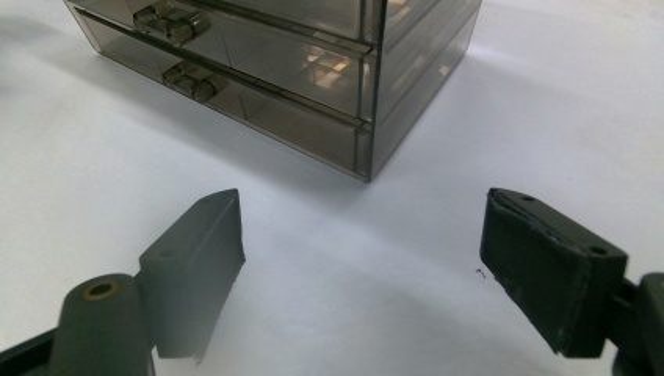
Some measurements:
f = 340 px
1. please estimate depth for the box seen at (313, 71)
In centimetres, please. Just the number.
13.4
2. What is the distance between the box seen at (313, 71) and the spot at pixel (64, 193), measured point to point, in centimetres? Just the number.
14.4
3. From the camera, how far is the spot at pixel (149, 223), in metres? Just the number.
0.159
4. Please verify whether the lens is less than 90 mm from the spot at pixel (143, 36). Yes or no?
no
